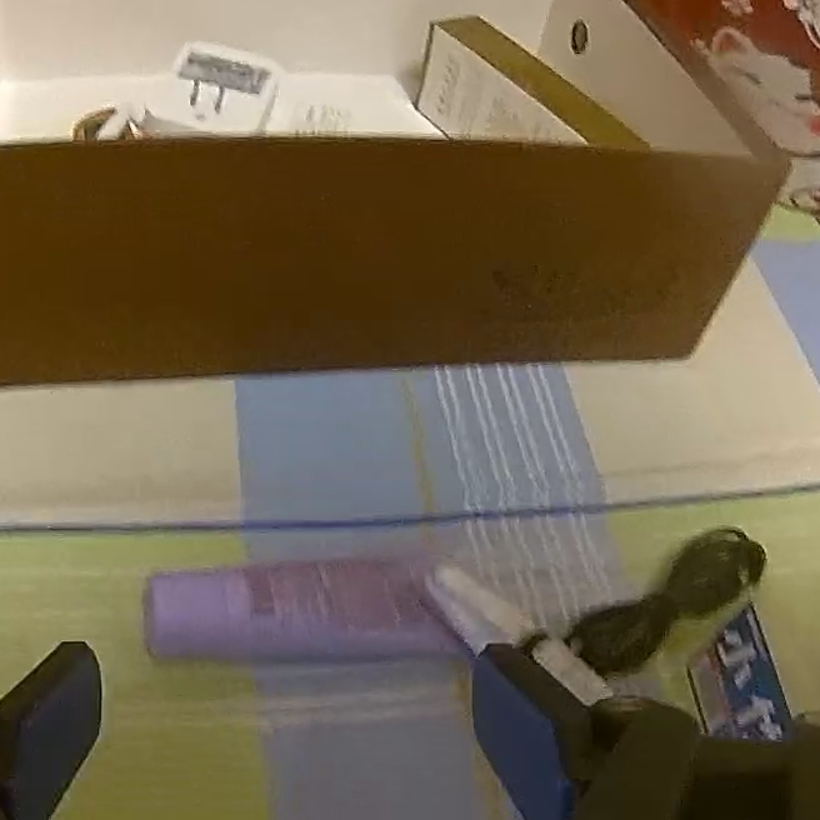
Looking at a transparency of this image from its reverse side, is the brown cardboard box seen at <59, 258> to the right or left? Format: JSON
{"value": "right"}
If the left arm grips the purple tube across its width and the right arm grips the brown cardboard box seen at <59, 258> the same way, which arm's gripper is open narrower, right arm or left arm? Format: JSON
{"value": "left arm"}
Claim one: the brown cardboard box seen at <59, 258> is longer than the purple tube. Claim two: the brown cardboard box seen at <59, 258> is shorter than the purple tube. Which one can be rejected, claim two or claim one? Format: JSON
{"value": "claim two"}
